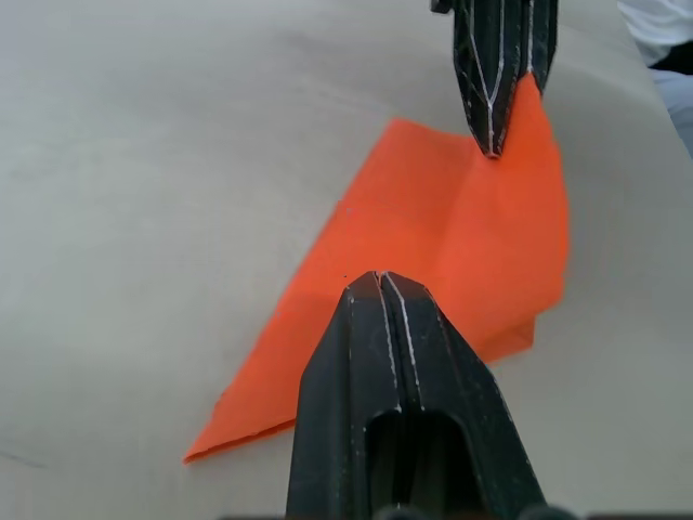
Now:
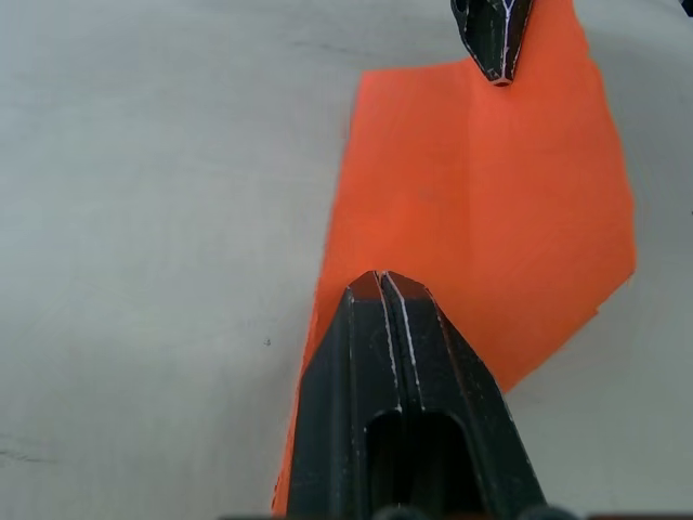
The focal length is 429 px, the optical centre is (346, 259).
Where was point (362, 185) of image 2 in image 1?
[345, 226]
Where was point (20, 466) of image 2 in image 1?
[21, 464]
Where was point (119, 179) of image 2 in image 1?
[125, 205]
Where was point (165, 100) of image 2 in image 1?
[171, 132]
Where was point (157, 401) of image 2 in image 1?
[147, 412]
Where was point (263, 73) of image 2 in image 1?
[264, 111]
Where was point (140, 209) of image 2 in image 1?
[142, 234]
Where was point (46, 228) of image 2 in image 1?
[55, 246]
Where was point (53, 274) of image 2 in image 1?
[60, 290]
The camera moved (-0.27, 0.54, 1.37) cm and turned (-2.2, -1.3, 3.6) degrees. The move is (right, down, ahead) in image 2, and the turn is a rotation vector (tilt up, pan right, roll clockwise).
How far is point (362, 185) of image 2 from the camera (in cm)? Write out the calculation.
Match in image 1: (345, 226)
Lens distortion: small
Corrected for the turn = (345, 226) rotated by (2.2, 1.3, -3.6) degrees = (352, 209)
Disparity in y = 209 − 185 = 24 px
Pixels from centre = 209 − 259 = -50 px
Depth = (focal length × move down − pixels from centre × move ahead) / disparity = (429 × 0.54 − (-50) × 1.37) / 24 = (231.66 − (-68.5)) / 24 = 300.16 / 24 = 12.5 cm
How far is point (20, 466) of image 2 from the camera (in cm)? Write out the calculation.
Match in image 1: (21, 464)
Lens distortion: small
Corrected for the turn = (21, 464) rotated by (2.2, 1.3, -3.6) degrees = (54, 460)
Disparity in x = 54 − 20 = 34 px
Pixels from centre = 54 − 346 = -292 px
Depth = (focal length × move right − pixels from centre × move ahead) / disparity = (429 × (-0.27) − (-292) × 1.37) / 34 = (-115.83 − (-400.04)) / 34 = 284.21 / 34 = 8.4 cm
